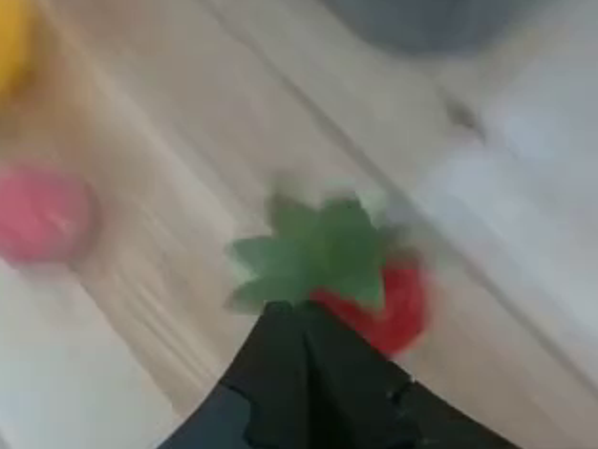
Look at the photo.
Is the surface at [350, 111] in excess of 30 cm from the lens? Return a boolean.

false

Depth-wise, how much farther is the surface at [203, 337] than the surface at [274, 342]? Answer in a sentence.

Along the optical axis, the surface at [203, 337] lies beyond the surface at [274, 342] by 7.1 cm.

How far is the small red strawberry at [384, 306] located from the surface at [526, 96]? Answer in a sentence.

Measured in 3D, the distance from the small red strawberry at [384, 306] to the surface at [526, 96] is 6.2 cm.

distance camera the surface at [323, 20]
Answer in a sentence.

From the lens, the surface at [323, 20] is about 16.5 cm away.

